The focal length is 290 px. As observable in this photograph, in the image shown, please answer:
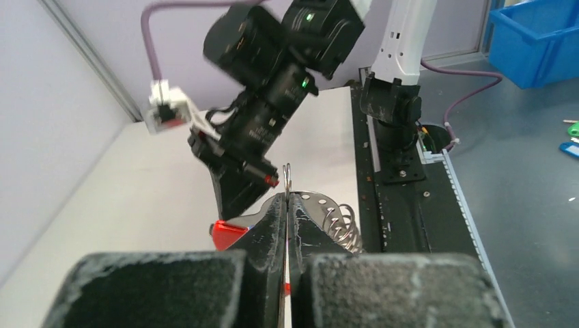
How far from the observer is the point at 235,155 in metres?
0.311

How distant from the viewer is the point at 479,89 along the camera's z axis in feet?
2.034

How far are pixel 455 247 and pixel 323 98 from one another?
477mm

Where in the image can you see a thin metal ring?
(287, 176)

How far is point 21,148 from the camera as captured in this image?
64.2cm

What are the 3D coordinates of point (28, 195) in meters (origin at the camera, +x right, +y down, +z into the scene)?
(-0.585, 0.068, 0.647)

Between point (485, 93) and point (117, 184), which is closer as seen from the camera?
point (485, 93)

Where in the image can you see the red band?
[228,233]

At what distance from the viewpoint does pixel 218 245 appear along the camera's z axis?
0.379 metres

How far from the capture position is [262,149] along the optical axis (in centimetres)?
32.9

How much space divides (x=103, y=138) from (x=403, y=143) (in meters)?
0.822

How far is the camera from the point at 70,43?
0.779 metres

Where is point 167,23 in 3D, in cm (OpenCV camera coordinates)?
(-31.9, -36.6, 75.3)

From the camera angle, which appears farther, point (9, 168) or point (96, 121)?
point (96, 121)

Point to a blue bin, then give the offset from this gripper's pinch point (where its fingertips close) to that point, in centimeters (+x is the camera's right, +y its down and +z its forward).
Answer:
(539, 41), offset (43.2, -23.2, 35.5)

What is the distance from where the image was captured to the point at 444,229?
0.426 metres

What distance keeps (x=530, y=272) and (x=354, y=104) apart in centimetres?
46.4

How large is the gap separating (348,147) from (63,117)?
71.7cm

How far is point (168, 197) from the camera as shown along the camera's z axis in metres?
0.642

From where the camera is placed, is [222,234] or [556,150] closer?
[222,234]
